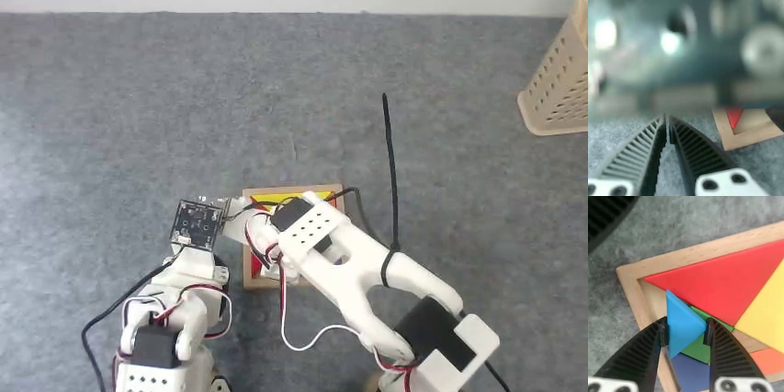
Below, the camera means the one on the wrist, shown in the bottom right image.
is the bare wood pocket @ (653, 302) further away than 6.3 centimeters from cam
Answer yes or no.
Yes
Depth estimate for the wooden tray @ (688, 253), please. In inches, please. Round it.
Around 4 inches
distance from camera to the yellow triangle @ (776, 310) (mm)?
Around 131 millimeters
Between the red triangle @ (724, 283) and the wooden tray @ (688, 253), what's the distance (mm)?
Around 30 millimeters
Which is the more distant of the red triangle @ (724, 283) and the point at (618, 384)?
The red triangle @ (724, 283)
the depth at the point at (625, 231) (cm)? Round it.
Around 11 centimeters
